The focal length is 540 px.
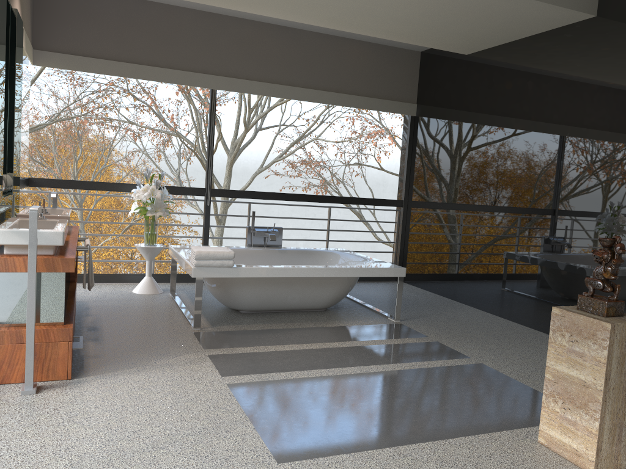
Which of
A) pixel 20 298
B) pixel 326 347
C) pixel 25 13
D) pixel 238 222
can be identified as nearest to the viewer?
pixel 20 298

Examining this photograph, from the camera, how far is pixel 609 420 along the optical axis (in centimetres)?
243

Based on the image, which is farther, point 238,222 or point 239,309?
point 238,222

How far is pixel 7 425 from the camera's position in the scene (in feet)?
8.25

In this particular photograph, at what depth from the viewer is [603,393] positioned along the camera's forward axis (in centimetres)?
240

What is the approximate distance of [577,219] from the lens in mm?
4672

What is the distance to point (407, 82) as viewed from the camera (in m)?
6.93

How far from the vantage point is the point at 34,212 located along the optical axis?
2.82m

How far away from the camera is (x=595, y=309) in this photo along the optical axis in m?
2.54

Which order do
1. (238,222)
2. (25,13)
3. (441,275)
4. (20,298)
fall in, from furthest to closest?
(238,222) → (441,275) → (25,13) → (20,298)

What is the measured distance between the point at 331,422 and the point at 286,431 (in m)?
0.26

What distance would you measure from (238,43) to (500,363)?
432 centimetres

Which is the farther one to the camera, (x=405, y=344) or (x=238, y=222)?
(x=238, y=222)

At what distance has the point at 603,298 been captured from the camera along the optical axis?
2560mm

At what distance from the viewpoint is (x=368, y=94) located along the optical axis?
674cm

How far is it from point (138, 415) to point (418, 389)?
5.39ft

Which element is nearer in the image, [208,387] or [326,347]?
[208,387]

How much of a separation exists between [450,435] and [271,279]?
2.33 metres

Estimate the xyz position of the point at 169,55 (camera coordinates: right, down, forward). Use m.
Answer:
(-1.53, -1.86, 5.79)

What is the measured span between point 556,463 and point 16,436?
246 cm

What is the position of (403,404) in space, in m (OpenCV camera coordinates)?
(0.51, 1.00, 3.09)

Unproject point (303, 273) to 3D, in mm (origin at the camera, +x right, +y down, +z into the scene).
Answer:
(-80, 380, 4597)

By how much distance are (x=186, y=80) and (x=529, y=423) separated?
185 inches
